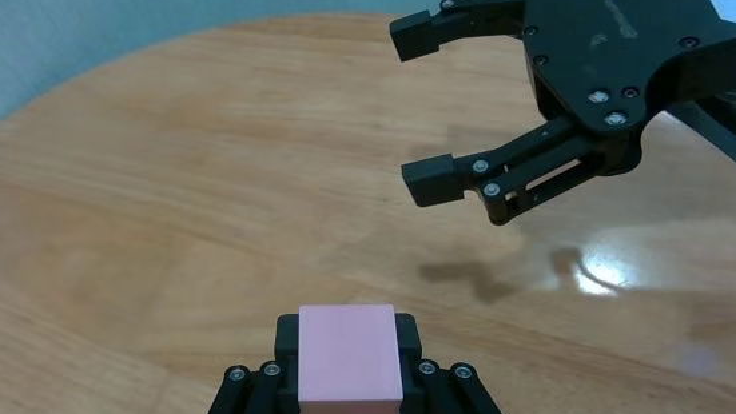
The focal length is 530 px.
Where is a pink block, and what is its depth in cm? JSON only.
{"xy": [350, 383], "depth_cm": 14.7}
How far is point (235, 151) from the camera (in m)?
0.35
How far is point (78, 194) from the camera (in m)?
0.36
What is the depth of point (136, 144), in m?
0.38
